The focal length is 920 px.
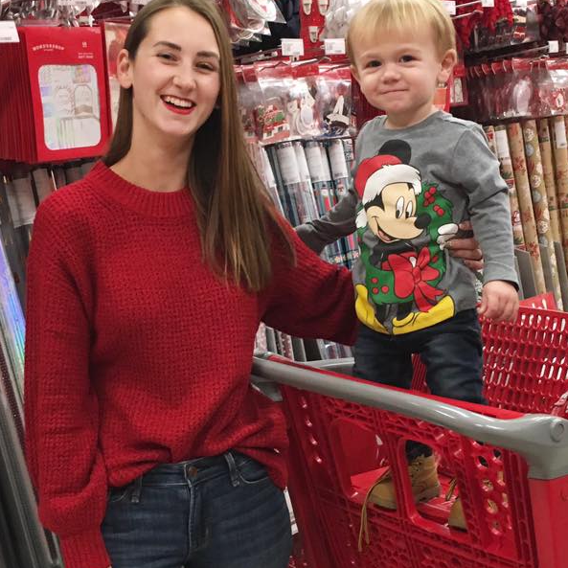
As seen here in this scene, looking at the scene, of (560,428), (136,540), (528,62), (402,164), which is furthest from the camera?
(528,62)

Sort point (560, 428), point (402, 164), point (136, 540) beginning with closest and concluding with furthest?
point (560, 428) < point (136, 540) < point (402, 164)

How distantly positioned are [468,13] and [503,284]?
166 centimetres

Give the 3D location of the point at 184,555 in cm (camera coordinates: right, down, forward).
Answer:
(-15, 40, 135)

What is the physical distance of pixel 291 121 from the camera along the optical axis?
7.53 feet

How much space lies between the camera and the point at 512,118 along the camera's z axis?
3.43 meters

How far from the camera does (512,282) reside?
1554mm

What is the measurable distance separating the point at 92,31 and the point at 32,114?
215 mm

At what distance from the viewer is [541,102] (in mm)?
3277

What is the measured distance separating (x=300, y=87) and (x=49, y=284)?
122 cm

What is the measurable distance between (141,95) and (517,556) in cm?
84

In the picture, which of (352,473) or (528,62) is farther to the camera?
(528,62)

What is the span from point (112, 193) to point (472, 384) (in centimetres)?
71

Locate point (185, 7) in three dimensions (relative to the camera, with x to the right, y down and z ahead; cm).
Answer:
(-15, -41, 137)

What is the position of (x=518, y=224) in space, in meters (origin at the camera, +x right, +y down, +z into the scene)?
(0.84, -0.21, 3.28)

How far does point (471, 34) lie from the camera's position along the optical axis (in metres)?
3.29

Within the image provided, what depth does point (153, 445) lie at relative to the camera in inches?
52.3

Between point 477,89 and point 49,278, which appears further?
point 477,89

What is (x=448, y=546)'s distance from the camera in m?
1.29

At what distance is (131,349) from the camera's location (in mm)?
1330

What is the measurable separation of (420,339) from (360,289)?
0.14 metres

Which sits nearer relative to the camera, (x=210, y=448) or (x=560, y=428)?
(x=560, y=428)

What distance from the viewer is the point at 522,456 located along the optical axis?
1119 millimetres
